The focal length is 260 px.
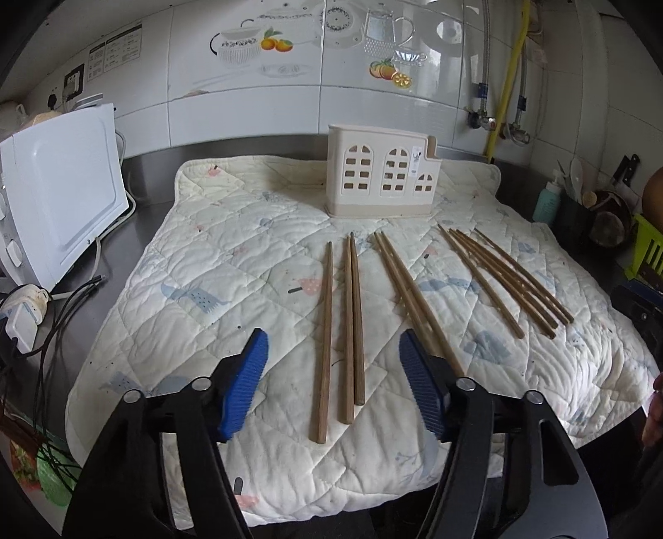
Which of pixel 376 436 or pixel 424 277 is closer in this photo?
pixel 376 436

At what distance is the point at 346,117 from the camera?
47.7 cm

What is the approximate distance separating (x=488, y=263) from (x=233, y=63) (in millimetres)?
585

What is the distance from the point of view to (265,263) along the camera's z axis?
0.290 m

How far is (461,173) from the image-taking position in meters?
0.549

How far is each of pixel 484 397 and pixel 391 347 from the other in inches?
5.77

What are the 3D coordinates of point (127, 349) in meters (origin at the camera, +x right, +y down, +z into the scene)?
(-0.190, 0.074, 0.167)

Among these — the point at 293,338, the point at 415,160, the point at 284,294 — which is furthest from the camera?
the point at 415,160

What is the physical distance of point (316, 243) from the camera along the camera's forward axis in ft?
1.087

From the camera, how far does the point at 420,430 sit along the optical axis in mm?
143

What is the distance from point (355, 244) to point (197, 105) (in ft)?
1.461

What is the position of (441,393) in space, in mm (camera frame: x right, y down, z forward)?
(34, 40, 69)

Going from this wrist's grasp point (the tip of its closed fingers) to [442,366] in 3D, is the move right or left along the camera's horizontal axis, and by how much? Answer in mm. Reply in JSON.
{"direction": "right", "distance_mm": 40}

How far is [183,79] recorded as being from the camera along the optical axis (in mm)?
352

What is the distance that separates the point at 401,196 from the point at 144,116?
0.575 metres

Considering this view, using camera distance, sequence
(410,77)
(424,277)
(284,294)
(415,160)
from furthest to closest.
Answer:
1. (410,77)
2. (415,160)
3. (424,277)
4. (284,294)

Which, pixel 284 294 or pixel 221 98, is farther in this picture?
pixel 221 98

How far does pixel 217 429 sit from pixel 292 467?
10.2 centimetres

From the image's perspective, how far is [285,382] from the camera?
6.82 inches

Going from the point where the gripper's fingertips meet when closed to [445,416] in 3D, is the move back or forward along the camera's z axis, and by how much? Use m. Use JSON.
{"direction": "back", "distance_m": 0.067}

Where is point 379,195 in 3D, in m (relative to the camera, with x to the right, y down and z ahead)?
(0.072, -0.116, 0.393)

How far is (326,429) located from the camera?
143 millimetres

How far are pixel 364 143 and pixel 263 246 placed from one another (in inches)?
8.03

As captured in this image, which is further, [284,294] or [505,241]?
[505,241]

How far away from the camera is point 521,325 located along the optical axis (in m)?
0.225

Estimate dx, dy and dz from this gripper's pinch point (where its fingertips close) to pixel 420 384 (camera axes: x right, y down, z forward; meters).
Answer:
(0.033, 0.009, -0.045)

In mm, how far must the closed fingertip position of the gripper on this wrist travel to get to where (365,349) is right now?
85
